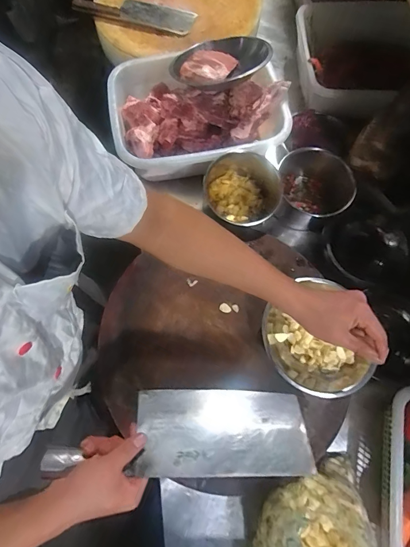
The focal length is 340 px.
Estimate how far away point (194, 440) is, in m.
0.44
